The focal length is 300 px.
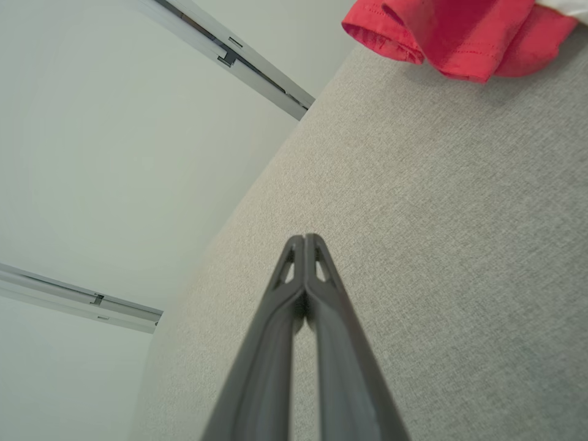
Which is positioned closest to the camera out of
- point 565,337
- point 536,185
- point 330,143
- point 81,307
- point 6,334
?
point 565,337

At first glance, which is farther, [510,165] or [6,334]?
[6,334]

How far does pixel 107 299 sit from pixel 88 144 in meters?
0.647

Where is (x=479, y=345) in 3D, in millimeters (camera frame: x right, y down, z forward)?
(95, 64, 153)

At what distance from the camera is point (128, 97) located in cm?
76.5

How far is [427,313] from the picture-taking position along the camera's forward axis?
0.178m

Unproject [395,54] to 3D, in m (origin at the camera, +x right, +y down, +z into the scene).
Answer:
(0.080, -0.132, 0.235)

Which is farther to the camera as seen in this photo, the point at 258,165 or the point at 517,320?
the point at 258,165

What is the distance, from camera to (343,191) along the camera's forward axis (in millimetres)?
286

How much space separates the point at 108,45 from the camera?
2.264ft

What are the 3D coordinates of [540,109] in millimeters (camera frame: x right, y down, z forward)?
(141, -63, 167)

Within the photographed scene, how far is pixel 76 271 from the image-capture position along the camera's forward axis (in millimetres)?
1075

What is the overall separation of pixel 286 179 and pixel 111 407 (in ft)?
3.095

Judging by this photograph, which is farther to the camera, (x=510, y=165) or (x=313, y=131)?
(x=313, y=131)

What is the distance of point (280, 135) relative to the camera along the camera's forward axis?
2.828 feet

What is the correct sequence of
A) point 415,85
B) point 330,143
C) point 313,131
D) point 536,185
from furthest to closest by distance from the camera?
point 313,131 > point 330,143 > point 415,85 > point 536,185

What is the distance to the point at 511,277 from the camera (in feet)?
0.496

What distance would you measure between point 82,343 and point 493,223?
1219mm

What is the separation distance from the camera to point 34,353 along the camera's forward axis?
34.42 inches

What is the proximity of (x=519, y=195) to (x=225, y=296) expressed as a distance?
354 mm

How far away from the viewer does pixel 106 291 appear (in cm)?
115.0

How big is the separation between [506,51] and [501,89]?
3.1cm

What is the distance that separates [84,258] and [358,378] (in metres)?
1.243
